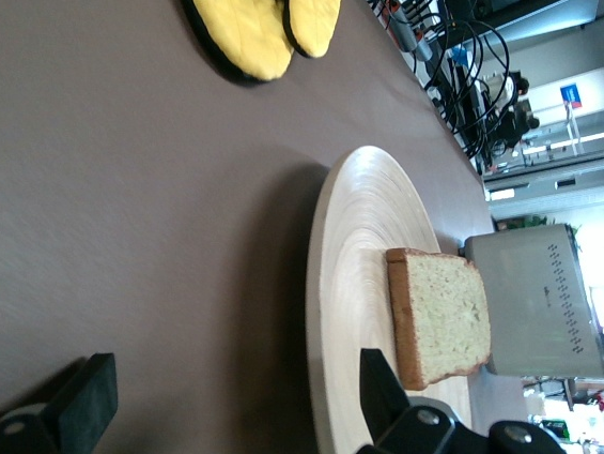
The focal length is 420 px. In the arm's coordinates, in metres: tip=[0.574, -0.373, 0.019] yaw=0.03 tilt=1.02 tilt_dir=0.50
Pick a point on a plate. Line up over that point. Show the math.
Plate: at (358, 251)
Spot straight below the gripper: (186, 357)
Error right in the image ≈ 0.156 m
Error up in the image ≈ 0.067 m
Image right, in the arm's axes = (cos(yaw), sin(yaw)) = (cos(0.03), sin(0.03)) = (1.000, 0.030)
Image up, in the arm's axes = (-sin(yaw), cos(yaw)) = (-0.030, 1.000)
Move = error right · image right + error up · image up = 0.156 · (1.000, 0.030) + 0.067 · (-0.030, 1.000) = (0.154, 0.072) m
New position = tip + move = (0.574, -0.373) + (0.154, 0.072) = (0.728, -0.301) m
Length of the move = √(0.154² + 0.072²) = 0.170 m
Lined up before moving (within 0.02 m)? 0.170 ≥ 0.02, so no
